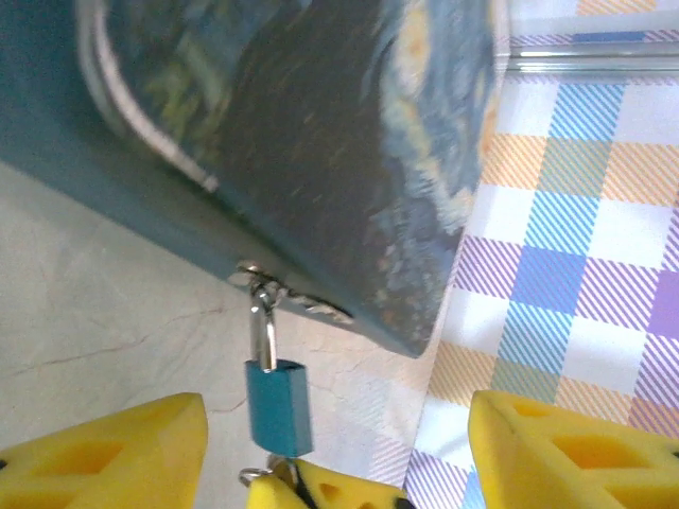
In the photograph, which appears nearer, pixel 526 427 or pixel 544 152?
pixel 526 427

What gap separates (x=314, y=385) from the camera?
26.1cm

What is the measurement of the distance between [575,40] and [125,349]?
0.73m

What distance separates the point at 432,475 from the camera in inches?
25.17

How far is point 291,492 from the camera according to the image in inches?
4.79

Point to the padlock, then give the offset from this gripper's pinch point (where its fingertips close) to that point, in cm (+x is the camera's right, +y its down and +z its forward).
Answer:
(278, 404), offset (-1.6, 0.7, 2.5)

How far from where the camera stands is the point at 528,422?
7.3cm

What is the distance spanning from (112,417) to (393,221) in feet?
0.25

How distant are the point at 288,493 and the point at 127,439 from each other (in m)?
0.07

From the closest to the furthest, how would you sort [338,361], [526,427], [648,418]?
[526,427], [338,361], [648,418]

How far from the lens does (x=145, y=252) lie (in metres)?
0.13

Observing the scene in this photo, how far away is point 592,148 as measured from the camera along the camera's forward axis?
2.037ft

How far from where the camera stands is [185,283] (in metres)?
0.15

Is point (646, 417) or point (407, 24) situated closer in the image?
point (407, 24)

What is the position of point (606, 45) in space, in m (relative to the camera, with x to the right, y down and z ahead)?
(0.396, -0.306, 0.598)

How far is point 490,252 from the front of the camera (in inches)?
25.90

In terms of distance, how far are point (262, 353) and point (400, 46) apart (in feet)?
0.28

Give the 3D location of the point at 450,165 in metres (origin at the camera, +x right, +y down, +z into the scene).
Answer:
(0.040, -0.031, 0.143)
